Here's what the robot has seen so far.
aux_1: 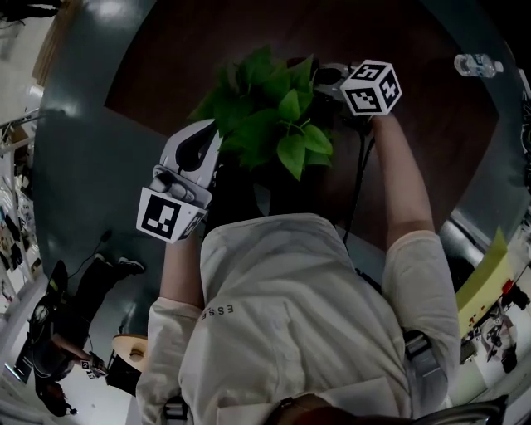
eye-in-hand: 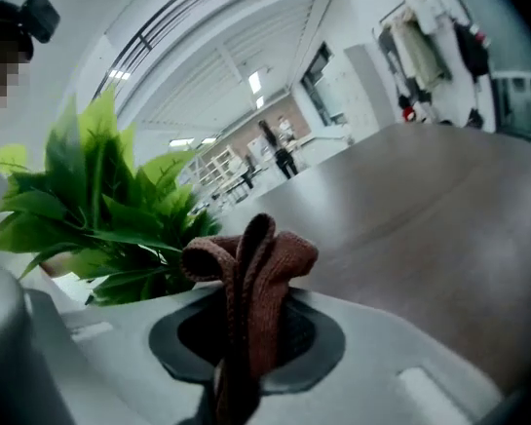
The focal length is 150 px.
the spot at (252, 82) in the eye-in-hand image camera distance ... 8.8 ft
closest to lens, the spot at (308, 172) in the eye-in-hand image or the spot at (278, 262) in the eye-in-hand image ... the spot at (278, 262) in the eye-in-hand image
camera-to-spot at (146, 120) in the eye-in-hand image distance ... 7.0 ft
